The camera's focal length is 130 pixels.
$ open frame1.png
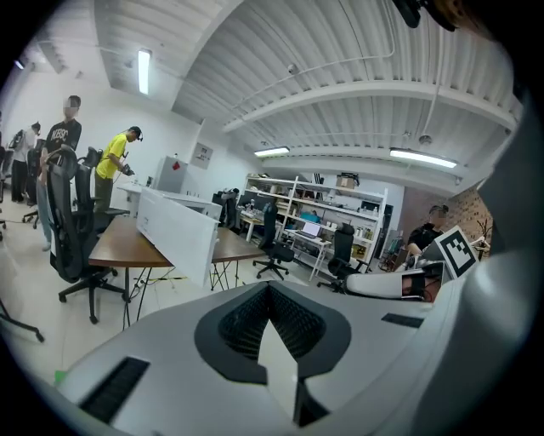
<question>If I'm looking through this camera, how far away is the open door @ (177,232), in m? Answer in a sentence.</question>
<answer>The open door @ (177,232) is at a depth of 0.42 metres.</answer>
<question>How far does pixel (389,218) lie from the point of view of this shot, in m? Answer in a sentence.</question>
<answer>Judging by eye, pixel (389,218) is 4.94 metres from the camera.</answer>
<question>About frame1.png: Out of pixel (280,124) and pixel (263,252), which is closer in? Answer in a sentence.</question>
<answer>For pixel (280,124) versus pixel (263,252), closer to the camera is pixel (263,252).</answer>
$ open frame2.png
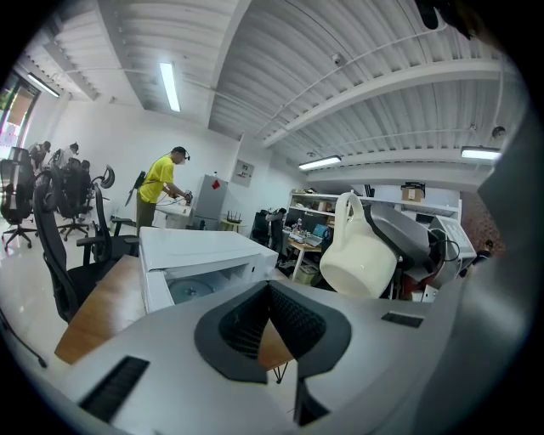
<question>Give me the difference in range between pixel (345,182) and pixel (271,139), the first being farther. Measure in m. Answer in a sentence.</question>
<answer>Compared with pixel (271,139), pixel (345,182) is farther from the lens by 0.60 metres.</answer>
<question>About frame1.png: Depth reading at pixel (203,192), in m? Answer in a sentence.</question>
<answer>From where the picture was taken, pixel (203,192) is about 3.22 metres away.</answer>
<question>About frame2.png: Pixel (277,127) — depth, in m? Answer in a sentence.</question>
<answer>Pixel (277,127) sits 2.43 metres from the camera.</answer>
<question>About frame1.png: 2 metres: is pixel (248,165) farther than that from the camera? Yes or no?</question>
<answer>Yes.</answer>
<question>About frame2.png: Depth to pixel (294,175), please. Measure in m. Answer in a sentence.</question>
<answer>The range from the camera to pixel (294,175) is 4.07 metres.</answer>
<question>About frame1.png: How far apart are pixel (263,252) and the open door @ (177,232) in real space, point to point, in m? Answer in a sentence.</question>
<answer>The 3D distance between pixel (263,252) and the open door @ (177,232) comes to 0.65 metres.</answer>
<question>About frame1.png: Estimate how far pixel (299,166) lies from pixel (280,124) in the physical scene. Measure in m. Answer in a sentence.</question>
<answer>A straight line from pixel (280,124) to pixel (299,166) would be 1.56 metres long.</answer>
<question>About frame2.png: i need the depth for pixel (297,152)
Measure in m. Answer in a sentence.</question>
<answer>Pixel (297,152) sits 3.40 metres from the camera.</answer>
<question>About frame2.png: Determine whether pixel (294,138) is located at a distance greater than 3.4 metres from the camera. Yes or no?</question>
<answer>No.</answer>
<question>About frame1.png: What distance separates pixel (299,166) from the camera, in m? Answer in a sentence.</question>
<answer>In camera coordinates, pixel (299,166) has a depth of 3.80 metres.</answer>
